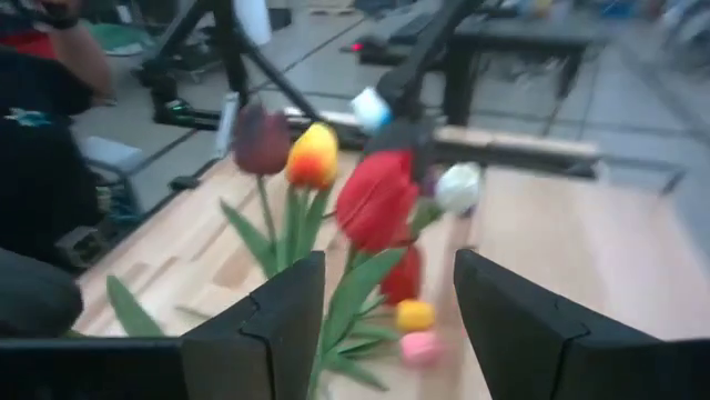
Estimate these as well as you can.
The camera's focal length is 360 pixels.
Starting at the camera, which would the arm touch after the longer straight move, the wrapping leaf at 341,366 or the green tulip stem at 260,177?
the wrapping leaf
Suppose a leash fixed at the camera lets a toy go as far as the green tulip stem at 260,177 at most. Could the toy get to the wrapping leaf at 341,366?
no
